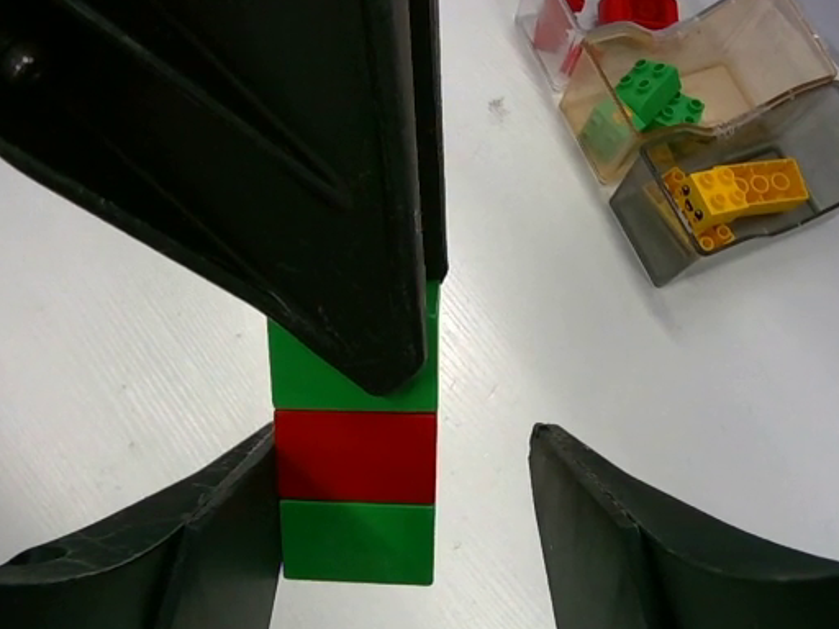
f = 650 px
Q1. If y increases upward from the bottom of the image, is the y of the green brick at (335, 541) minus the y of the red lego at (651, 9) positive or negative?
A1. Negative

Q2. If depth keying removed only the more distant of the green lego at (651, 82) and the green brick at (335, 541), would the green brick at (335, 541) stay in the picture?
A2. Yes

Q3. Considering only the green brick at (335, 541) and the red lego at (651, 9), is the green brick at (335, 541) in the foreground or the background?
A3. The foreground

Q4. Which of the green lego at (651, 82) or the green brick at (335, 541) does not have the other one to its left, from the camera's view?
A4. The green brick

Q5. Is it wrong to say the green lego at (651, 82) isn't to the left of the green brick at (335, 541)?
A5. No

Q6. To move the red lego at (651, 9) away from the middle of the image, do I slide it left or right?
A6. Right

